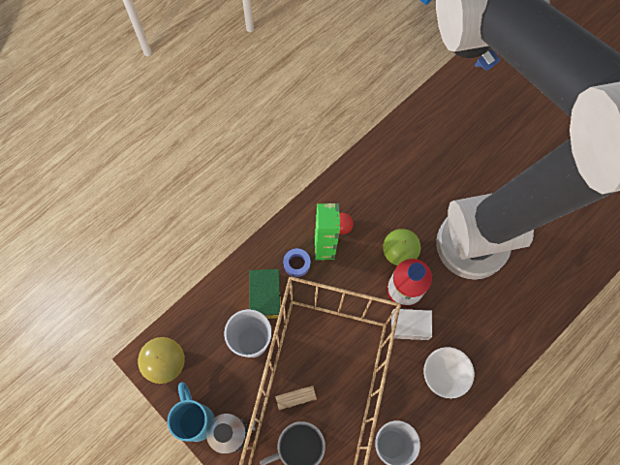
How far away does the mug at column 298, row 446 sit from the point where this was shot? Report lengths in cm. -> 119 centimetres
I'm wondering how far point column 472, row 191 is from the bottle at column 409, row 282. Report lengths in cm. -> 30 centimetres
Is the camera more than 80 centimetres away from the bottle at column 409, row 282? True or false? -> true
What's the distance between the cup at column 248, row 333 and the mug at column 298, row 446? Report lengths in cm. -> 22 centimetres
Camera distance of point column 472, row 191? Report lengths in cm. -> 136 centimetres
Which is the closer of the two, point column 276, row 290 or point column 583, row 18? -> point column 276, row 290
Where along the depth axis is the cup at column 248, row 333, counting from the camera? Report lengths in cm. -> 126 centimetres
